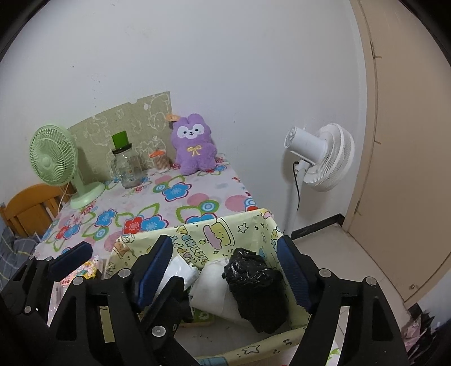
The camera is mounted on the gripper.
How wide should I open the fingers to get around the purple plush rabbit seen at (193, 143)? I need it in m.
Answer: 0.130 meters
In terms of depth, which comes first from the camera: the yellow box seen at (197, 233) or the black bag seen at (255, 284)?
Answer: the black bag
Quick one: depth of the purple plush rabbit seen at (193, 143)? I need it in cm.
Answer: 52.7 centimeters
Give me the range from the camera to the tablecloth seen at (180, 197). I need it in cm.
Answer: 44.0 centimeters
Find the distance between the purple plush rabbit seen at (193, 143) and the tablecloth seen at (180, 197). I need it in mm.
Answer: 189 millimeters
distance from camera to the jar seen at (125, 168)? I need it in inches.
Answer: 19.2 inches
